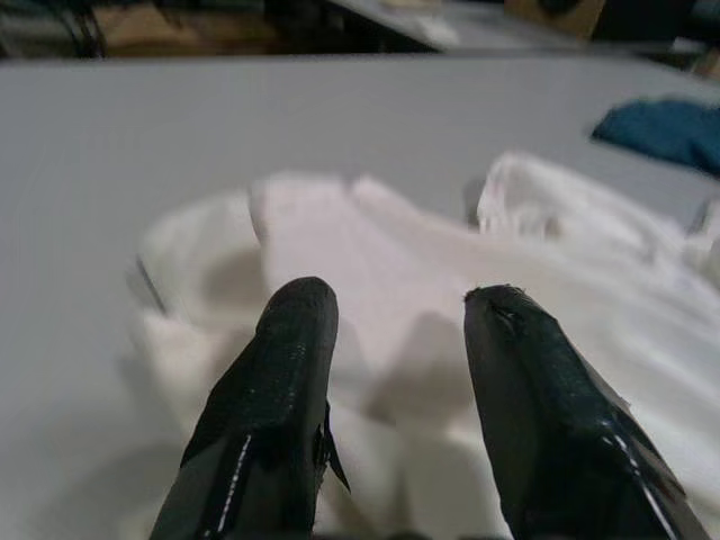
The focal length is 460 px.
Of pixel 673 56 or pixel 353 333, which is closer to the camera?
pixel 353 333

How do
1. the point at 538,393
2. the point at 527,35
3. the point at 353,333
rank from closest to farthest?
the point at 538,393 → the point at 353,333 → the point at 527,35

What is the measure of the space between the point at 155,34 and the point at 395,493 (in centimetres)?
111.2

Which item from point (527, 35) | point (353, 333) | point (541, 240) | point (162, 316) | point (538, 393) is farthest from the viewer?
point (527, 35)

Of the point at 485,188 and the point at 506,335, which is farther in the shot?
the point at 485,188

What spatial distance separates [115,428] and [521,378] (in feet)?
0.417

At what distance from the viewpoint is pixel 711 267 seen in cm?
28.1

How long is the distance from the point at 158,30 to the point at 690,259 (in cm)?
107.0

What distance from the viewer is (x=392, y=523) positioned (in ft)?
0.287

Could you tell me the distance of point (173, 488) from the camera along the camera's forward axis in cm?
5.8

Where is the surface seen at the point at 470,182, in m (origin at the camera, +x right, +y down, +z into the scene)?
(0.078, -0.062, 0.318)

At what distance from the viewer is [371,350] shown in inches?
4.49

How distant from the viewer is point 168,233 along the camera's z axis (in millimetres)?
208

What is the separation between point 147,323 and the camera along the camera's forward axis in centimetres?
17.0

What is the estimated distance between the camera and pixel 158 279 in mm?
189

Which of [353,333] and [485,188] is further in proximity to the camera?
[485,188]

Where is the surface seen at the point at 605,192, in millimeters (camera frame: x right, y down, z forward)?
(156, -50, 284)

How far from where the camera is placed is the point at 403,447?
0.095 meters

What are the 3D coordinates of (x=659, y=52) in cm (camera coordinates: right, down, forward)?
(57.3, -41.8, 85.3)

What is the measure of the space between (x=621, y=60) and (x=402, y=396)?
0.905 meters

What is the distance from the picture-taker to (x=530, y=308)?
0.080 meters

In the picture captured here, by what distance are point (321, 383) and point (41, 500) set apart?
0.346 feet
